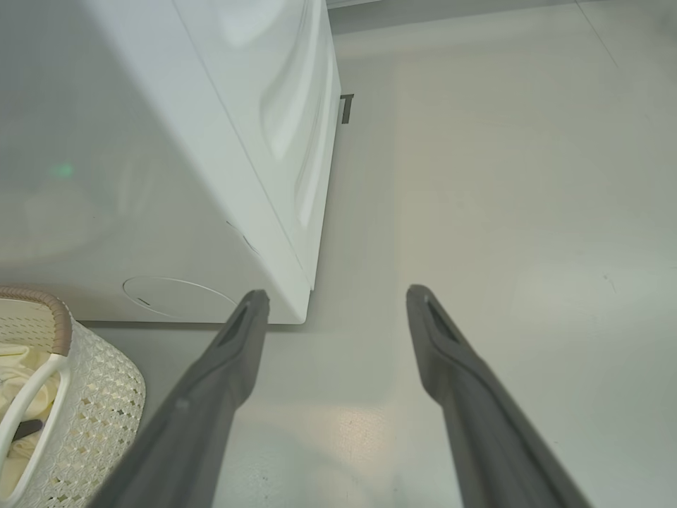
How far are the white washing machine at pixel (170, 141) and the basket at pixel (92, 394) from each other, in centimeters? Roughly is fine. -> 25 centimeters
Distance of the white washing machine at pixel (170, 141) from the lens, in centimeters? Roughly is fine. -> 17 centimeters
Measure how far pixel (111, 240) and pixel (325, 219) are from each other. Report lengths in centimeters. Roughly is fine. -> 27 centimeters
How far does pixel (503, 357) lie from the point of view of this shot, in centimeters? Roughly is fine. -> 35 centimeters
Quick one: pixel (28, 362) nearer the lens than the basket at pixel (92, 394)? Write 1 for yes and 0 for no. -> 0
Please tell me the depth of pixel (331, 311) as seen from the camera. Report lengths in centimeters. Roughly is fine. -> 41 centimeters
